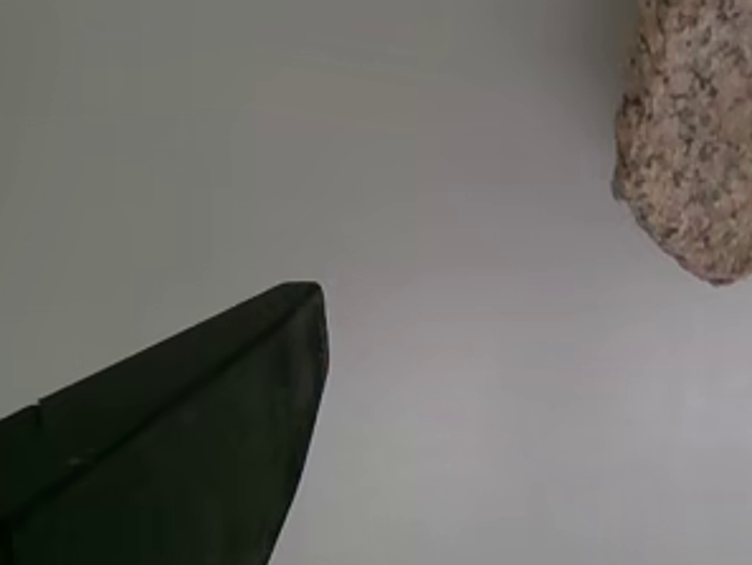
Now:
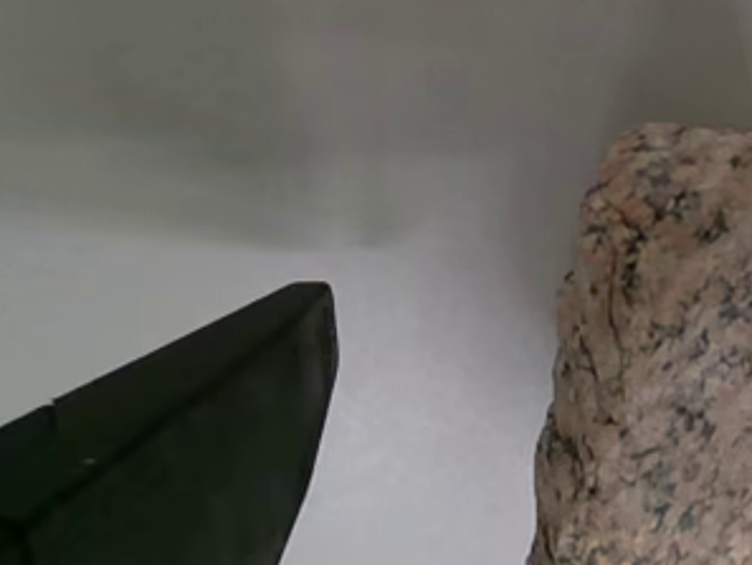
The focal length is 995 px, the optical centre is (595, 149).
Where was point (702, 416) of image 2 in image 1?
[709, 82]
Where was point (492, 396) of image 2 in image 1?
[581, 139]
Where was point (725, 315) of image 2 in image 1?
[720, 18]
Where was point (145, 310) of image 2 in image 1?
[362, 82]
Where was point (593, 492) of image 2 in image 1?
[649, 117]
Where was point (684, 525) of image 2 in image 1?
[702, 157]
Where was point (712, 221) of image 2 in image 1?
out of view
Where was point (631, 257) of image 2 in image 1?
out of view
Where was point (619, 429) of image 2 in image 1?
[663, 77]
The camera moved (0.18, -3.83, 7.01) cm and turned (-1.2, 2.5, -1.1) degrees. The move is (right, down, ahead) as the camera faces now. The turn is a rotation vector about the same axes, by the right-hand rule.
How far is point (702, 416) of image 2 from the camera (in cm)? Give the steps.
Match in image 1: (709, 82)
Lens distortion: small
With the camera's turn undone = (709, 82) rotated by (1.2, -2.5, 1.1) degrees = (667, 63)
Parallax in y = 63 - 416 = -353 px
Pixels from centre = 63 - 149 = -86 px
Depth = (focal length * move down - pixels from centre * move ahead) / parallax = (995 * (-3.83) - (-86) * 7.01) / (-353) = (-3810.85 - (-602.86)) / (-353) = -3207.99 / (-353) = 9.1 cm
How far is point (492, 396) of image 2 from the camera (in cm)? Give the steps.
Match in image 1: (581, 139)
Lens distortion: small
With the camera's turn undone = (581, 139) rotated by (1.2, -2.5, 1.1) degrees = (538, 117)
Parallax in y = 117 - 396 = -279 px
Pixels from centre = 117 - 149 = -32 px
Depth = (focal length * move down - pixels from centre * move ahead) / parallax = (995 * (-3.83) - (-32) * 7.01) / (-279) = (-3810.85 - (-224.32)) / (-279) = -3586.53 / (-279) = 12.9 cm
